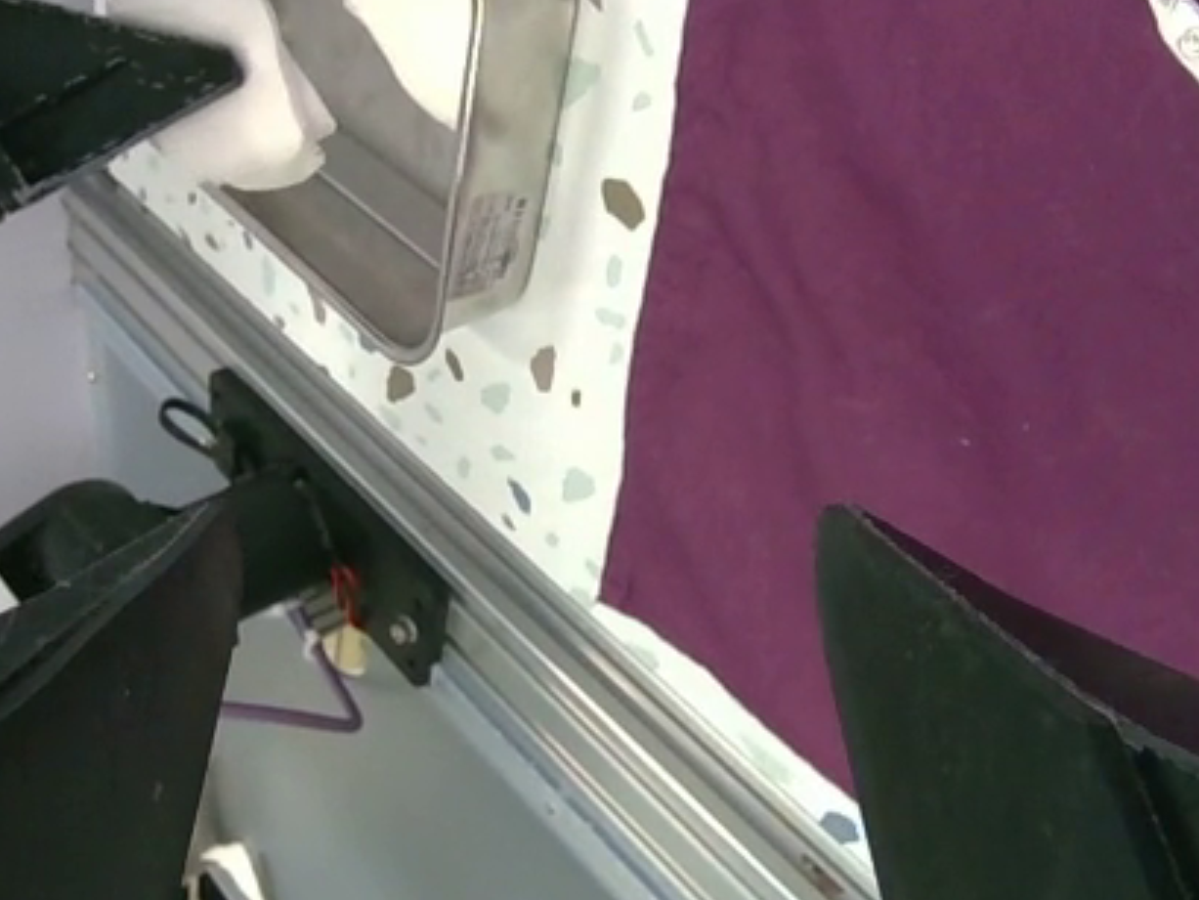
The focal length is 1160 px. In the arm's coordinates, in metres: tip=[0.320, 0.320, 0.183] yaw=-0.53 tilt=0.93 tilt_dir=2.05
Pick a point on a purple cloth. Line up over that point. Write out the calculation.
Purple cloth: pixel (986, 294)
Spot straight below the gripper: (1103, 260)
Error right in the picture ≈ -0.025 m
Error up in the picture ≈ -0.015 m
Picture right, in the arm's axes = (cos(yaw), sin(yaw)) = (cos(-0.53), sin(-0.53)) = (0.863, -0.506)
Picture up, in the arm's axes = (-sin(yaw), cos(yaw)) = (0.506, 0.863)
Move = error right × picture right + error up × picture up = -0.025 × (0.863, -0.506) + (-0.015) × (0.506, 0.863) = (-0.029, 0.000) m
New position = tip + move = (0.320, 0.320) + (-0.029, 0.000) = (0.291, 0.320) m
Distance to move = √((-0.029)² + 0.000²) = 0.029 m
Lined up before moving (within 0.02 m)? 0.029 ≥ 0.02, so no
